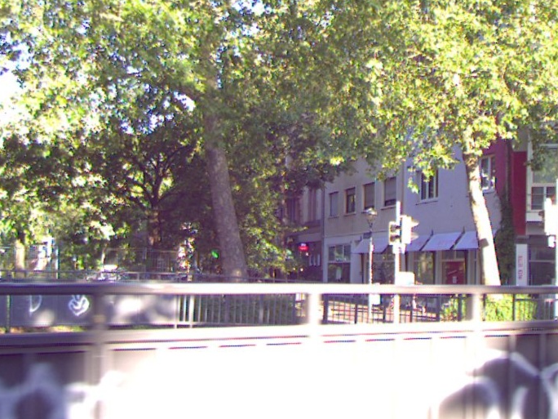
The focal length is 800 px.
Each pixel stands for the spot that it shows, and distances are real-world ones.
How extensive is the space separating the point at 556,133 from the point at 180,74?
57.5 feet

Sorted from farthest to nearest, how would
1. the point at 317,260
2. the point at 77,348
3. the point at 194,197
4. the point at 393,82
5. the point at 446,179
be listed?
the point at 317,260 > the point at 446,179 > the point at 194,197 > the point at 393,82 > the point at 77,348

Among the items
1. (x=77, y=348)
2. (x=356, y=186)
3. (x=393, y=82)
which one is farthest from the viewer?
(x=356, y=186)

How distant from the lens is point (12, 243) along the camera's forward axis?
218 ft

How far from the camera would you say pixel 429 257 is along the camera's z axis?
121 feet

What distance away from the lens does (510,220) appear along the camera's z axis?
31.2 meters

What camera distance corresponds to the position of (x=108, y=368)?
9974mm

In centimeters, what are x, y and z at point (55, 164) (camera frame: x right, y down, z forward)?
(-933, -177, 3364)

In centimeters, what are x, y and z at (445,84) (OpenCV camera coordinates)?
(477, -345, 2336)

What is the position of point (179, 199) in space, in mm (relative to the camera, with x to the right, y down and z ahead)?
(-3794, -343, 30279)

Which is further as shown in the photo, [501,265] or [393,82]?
[501,265]

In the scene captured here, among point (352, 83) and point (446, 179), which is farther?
point (446, 179)

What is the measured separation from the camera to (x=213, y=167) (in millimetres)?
20749

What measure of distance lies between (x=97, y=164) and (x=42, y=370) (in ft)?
71.0

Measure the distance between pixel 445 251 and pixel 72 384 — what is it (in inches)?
1312

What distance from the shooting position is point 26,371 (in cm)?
972

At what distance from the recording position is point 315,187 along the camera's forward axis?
52.8 metres

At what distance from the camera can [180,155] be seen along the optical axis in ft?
97.5

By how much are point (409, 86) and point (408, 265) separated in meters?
16.9

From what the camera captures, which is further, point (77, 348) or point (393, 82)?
point (393, 82)

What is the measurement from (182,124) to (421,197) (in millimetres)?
12969

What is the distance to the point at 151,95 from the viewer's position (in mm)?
28093

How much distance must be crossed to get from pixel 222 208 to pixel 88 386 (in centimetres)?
1222
